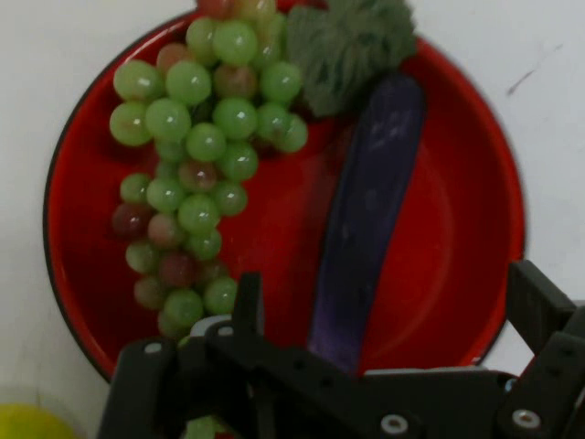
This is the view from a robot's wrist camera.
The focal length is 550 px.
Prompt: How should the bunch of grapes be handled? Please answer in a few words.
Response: Grip gently, without squeezing.

Prompt: Guess how far point 191,78 is from the lens. A rough figure will do. Tell me briefly.
Response: The depth is 25 cm.

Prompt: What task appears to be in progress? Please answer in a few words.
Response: Picking or placing toy produce.

Prompt: Distance of the long dark purple eggplant at 366,230 from the lens? A rough figure will do. Tell me briefly.
Response: It's about 27 cm away.

Prompt: In this image, is point 291,14 over 60 cm away from the camera? (Y/N)
Response: N

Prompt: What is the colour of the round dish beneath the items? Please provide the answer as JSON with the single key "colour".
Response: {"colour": "red"}

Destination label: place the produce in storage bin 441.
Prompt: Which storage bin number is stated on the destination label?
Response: The destination label states storage bin 441.

